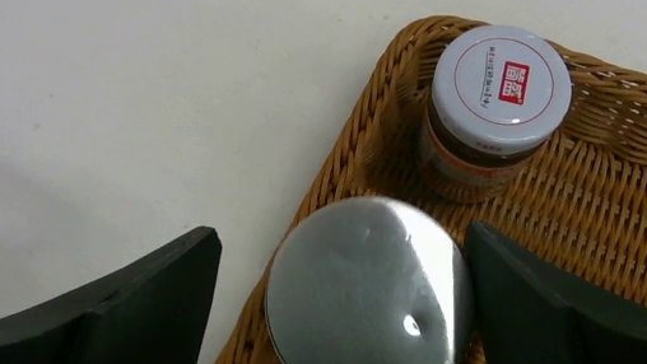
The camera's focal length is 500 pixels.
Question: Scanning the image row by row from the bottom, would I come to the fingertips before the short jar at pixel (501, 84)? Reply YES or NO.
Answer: YES.

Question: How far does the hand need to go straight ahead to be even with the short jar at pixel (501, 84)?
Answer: The fingertips would come level with the short jar at pixel (501, 84) after a forward move of 9.1 cm.

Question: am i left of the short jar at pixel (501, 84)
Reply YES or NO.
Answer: YES

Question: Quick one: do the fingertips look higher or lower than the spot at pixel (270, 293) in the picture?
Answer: In the picture, the fingertips appear higher than the spot at pixel (270, 293).

